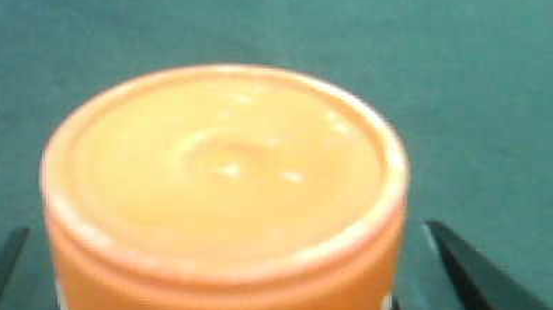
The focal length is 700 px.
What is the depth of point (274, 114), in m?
0.098
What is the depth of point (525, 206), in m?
0.434
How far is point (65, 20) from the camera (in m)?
0.621
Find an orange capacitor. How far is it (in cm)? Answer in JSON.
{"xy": [225, 199], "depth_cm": 8.1}
